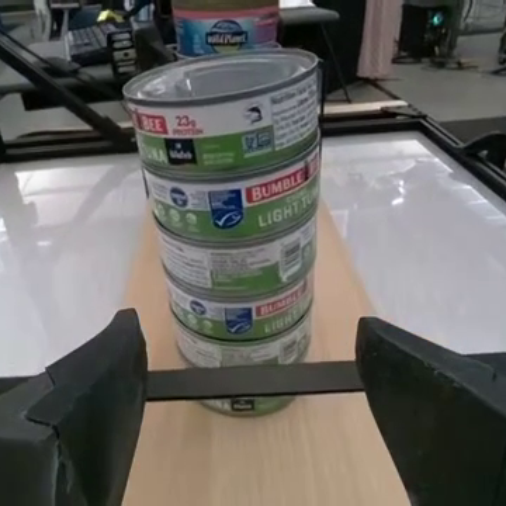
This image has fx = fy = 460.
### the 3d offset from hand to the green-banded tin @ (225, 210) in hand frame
Left 0.2 inches, then up 0.2 inches, then forward 3.7 inches

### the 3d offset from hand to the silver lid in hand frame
Left 0.6 inches, then up 2.3 inches, then forward 5.2 inches

